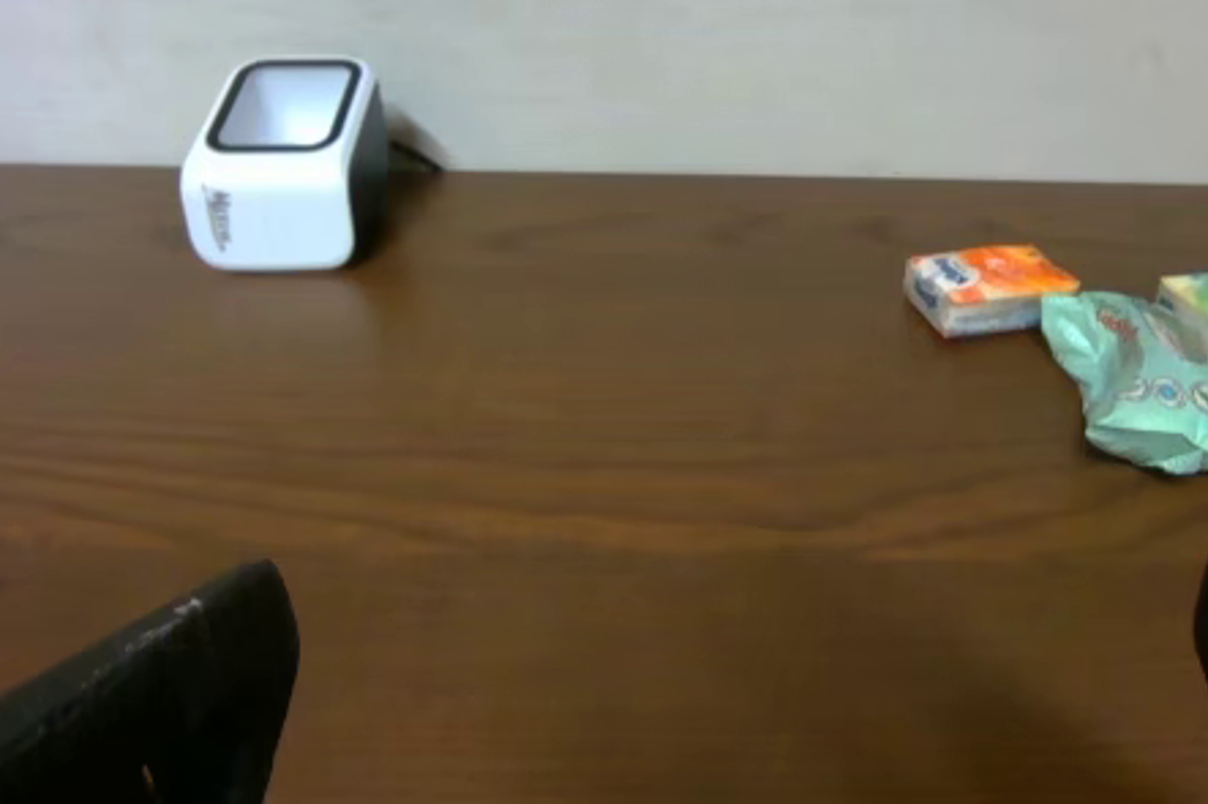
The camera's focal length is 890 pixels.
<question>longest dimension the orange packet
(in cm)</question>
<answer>Best guess, 8.4 centimetres.</answer>
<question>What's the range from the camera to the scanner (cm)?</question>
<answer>Around 44.9 centimetres.</answer>
